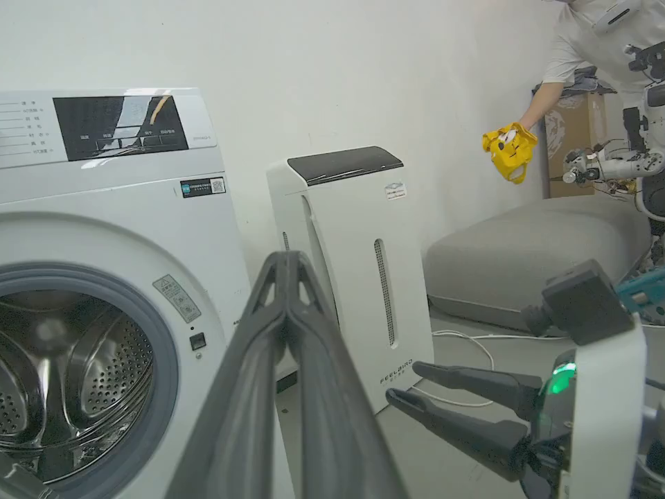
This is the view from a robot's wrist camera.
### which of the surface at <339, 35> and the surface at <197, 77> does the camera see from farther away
The surface at <339, 35>.

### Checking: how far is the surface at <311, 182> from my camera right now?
0.799m.

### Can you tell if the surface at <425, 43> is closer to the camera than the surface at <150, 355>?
No.

